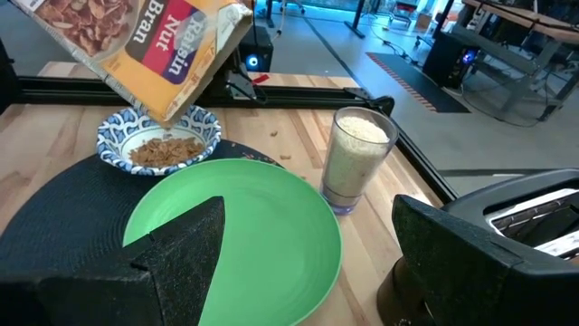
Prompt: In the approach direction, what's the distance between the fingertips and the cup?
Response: 252 millimeters.

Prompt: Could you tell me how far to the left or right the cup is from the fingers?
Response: Right by 74 millimeters.

